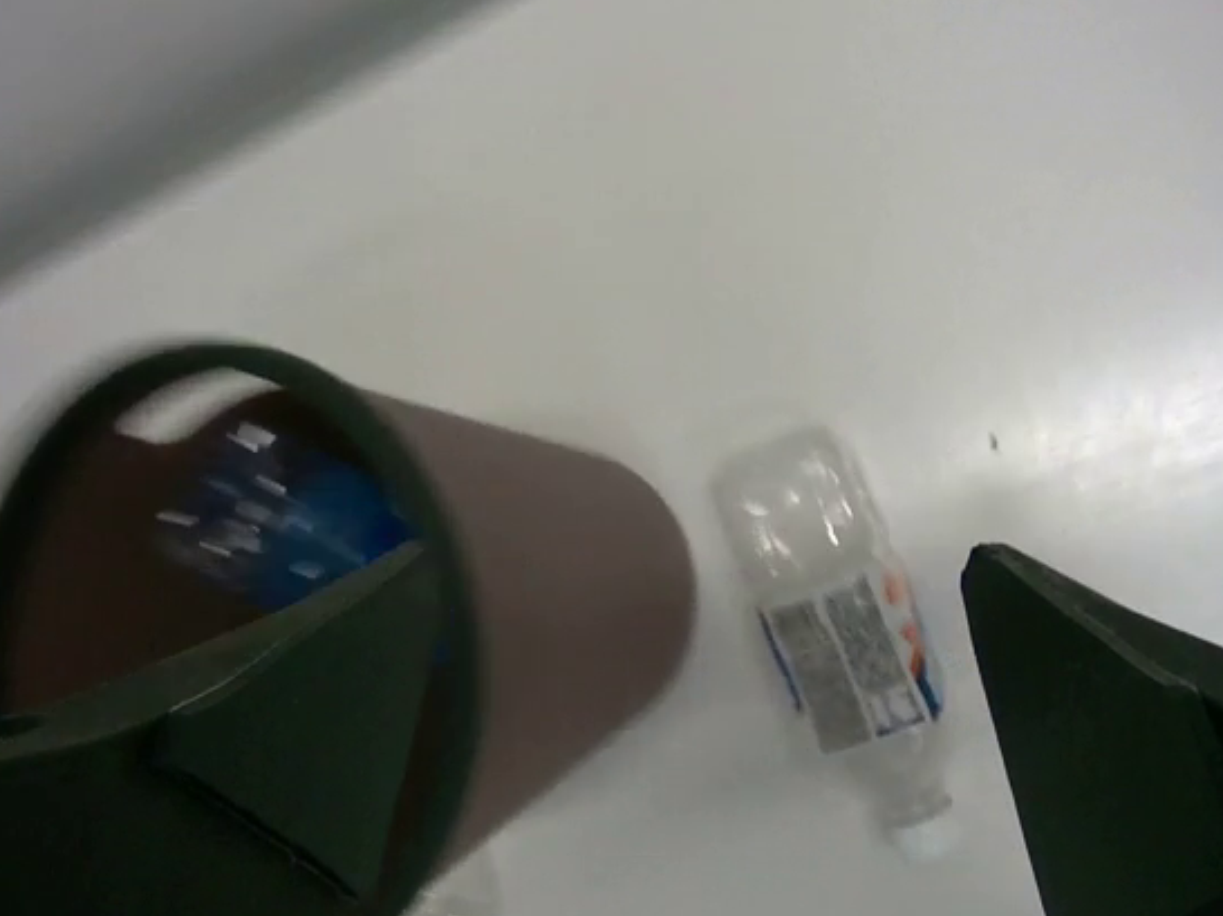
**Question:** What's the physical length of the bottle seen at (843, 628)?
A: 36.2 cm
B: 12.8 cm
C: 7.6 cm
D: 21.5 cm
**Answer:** D

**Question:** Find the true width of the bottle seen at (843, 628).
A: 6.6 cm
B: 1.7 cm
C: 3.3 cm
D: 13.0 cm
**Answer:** A

